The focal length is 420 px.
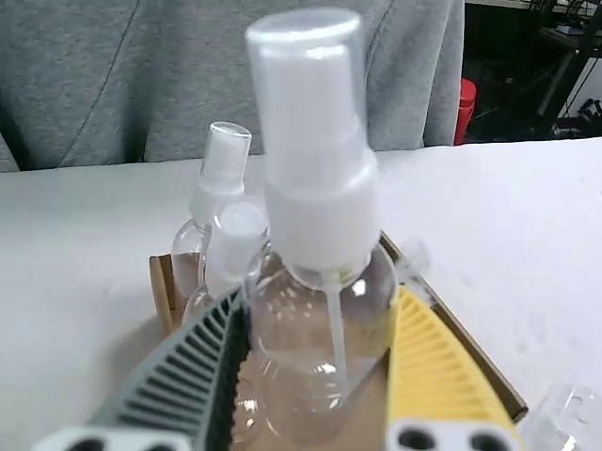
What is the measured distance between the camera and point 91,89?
0.391 m

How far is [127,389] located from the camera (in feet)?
0.282

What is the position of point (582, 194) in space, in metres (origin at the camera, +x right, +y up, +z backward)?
(0.296, 0.035, -0.451)

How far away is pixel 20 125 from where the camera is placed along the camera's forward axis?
411 millimetres

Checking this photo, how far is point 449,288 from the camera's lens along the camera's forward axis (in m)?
0.326

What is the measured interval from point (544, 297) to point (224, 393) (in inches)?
12.08

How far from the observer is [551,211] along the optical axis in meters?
0.420

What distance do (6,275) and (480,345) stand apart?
346 mm

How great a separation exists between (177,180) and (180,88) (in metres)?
0.091

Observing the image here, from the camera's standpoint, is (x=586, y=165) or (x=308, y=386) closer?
(x=308, y=386)

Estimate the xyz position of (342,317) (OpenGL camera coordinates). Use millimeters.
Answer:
(10, -22, -103)

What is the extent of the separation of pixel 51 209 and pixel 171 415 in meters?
0.372

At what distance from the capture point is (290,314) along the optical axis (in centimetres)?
10.5

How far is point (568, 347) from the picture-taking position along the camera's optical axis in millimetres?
288

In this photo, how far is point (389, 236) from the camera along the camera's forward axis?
0.375 m

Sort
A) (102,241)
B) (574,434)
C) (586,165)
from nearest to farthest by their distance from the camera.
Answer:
(574,434), (102,241), (586,165)

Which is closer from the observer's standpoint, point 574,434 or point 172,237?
point 574,434
